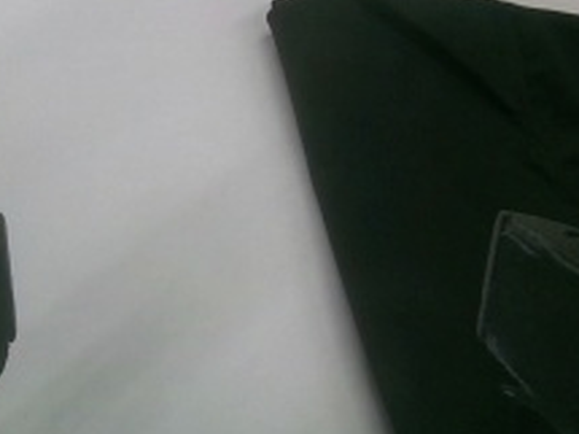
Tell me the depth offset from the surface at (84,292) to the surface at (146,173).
The surface at (146,173) sits 2.5 cm further back.

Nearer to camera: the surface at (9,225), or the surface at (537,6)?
The surface at (9,225).

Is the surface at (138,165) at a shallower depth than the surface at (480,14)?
Yes.

